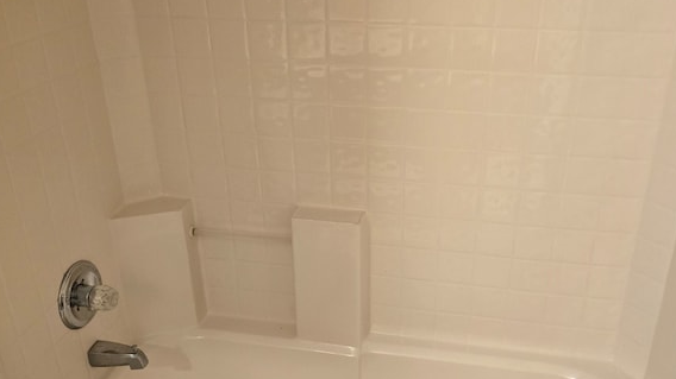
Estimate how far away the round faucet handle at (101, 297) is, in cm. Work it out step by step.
Edge pixels: (87, 298), (119, 298)
True span ≈ 7.2 cm
Span in pixels = 119 - 87 = 32 px
Focal length ≈ 670 px
Distance from the camera = focal length * true span / span in pixels = 670 * 7.2 / 32 = 150.8 cm
